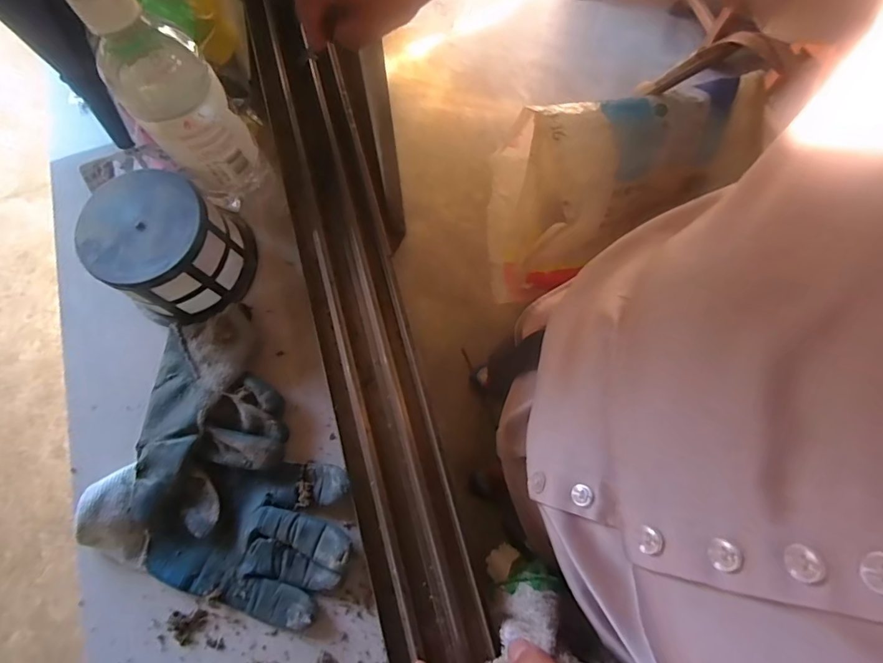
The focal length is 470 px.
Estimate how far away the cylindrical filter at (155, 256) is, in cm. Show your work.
Opposite edges: (91, 194), (248, 292)
True span ≈ 14.3 cm
Apparent span = √((248 - 91)² + (292 - 194)²) = 185 px
Distance = focal length · true span / apparent span = 470 · 14.3 / 185 = 36.3 cm
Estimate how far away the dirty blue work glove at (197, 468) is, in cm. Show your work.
Opposite edges: (242, 305), (110, 557)
True span ≈ 20.8 cm
Apparent span = √((242 - 110)² + (557 - 305)²) = 284 px
Distance = focal length · true span / apparent span = 470 · 20.8 / 284 = 34.4 cm
